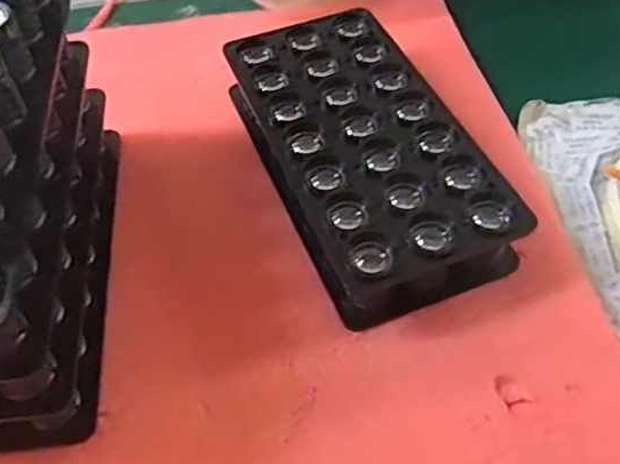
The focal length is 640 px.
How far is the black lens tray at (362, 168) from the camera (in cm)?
36.3
